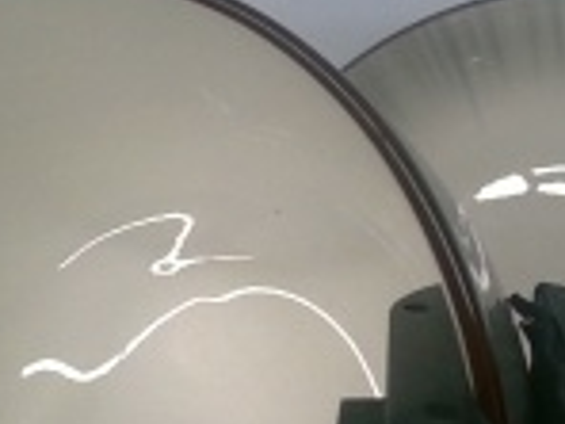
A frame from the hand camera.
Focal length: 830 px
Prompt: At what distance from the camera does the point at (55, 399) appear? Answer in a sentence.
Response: It's 17.3 cm away.

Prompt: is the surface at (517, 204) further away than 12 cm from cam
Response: Yes.

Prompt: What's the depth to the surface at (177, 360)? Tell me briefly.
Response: Maybe 16.1 cm.

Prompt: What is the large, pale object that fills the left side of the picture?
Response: A glossy, round, dish-like object

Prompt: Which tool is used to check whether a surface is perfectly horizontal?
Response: A spirit level

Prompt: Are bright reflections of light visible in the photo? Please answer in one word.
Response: Yes

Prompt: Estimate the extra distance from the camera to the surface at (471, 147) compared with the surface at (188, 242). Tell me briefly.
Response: Something like 6.7 cm.

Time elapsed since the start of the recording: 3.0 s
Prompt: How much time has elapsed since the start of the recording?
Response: The elapsed time is 3.0 seconds.

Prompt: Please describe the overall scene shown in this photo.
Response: A large, glossy, beige round surface with a dark brown rim fills most of the view, with curving white reflections across it. Behind it on the right is another shiny, greyish curved surface, and dark, blocky parts that appear to belong to a gripper are visible in the lower right.

